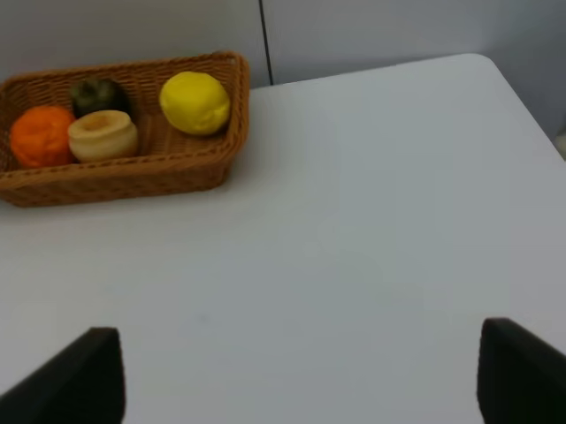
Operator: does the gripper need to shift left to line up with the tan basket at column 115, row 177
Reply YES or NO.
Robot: YES.
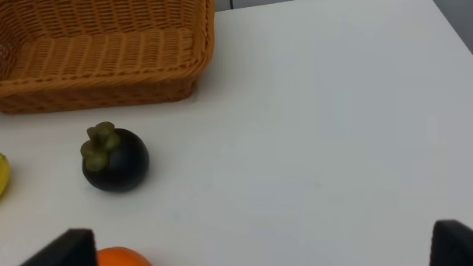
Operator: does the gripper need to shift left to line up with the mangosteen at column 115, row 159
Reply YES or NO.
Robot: YES.
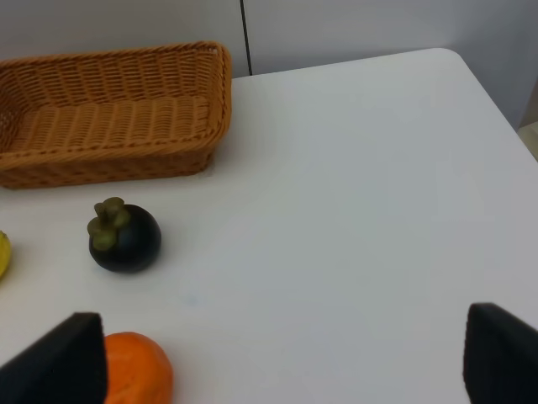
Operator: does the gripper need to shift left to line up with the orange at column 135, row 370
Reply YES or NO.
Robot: YES.
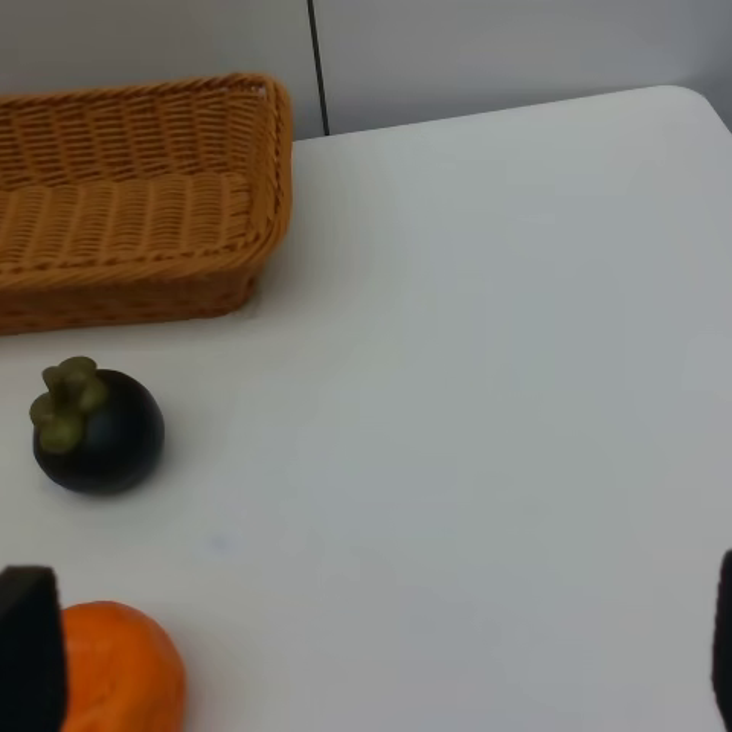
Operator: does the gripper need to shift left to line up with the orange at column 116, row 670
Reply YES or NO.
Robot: YES.
